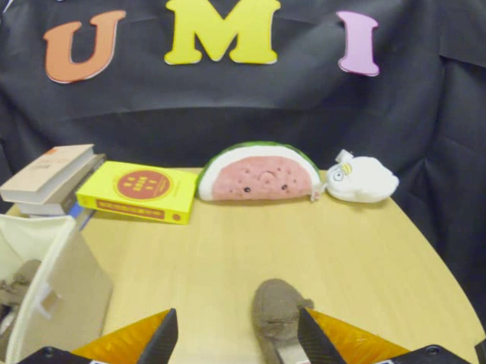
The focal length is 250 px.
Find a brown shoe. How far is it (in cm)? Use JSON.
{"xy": [276, 303], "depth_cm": 28.4}
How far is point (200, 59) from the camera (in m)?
0.645
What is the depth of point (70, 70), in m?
0.562
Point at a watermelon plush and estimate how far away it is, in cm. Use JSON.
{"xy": [262, 170], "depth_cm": 56.6}
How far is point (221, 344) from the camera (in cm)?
29.4
